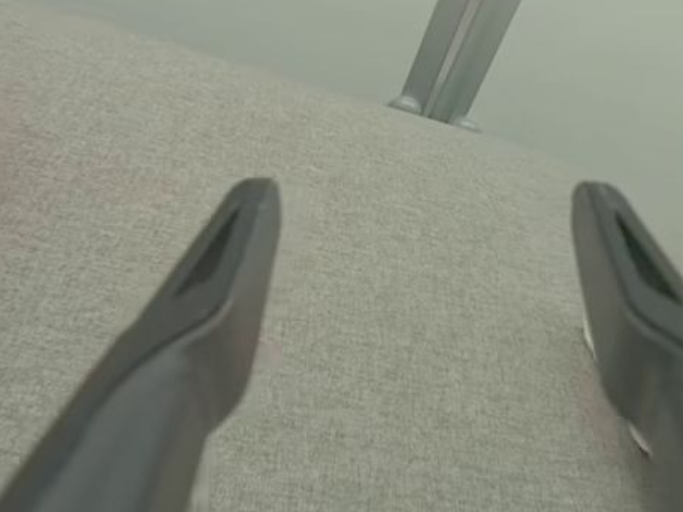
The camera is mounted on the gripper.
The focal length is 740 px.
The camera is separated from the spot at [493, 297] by 0.324 m.
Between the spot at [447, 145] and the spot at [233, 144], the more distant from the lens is the spot at [447, 145].
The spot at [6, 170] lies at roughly 0.297 m from the camera.
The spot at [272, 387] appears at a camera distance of 0.255 m.
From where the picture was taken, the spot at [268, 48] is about 0.763 m away.
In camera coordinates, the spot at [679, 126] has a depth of 0.811 m.
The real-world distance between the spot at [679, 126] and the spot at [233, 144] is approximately 0.642 m.
